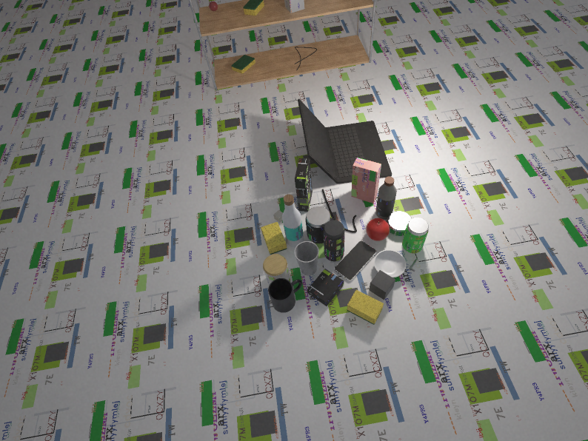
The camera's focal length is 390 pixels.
The box near 325,287 lies at roughly 1.19 metres from the camera.
The surface at 383,165 appears at a camera distance of 1.48 metres.
Seen from the camera, the bowl near 390,263 lies at a depth of 1.25 metres.
The nearer to the camera, of the surface at 96,416 and the surface at 129,110, is the surface at 96,416.
Looking at the surface at 12,122 and the bottle near 292,222, what sits nearer the lens is the bottle near 292,222.
The distance of the bowl near 390,263 from the bottle near 292,222 is about 0.34 metres.
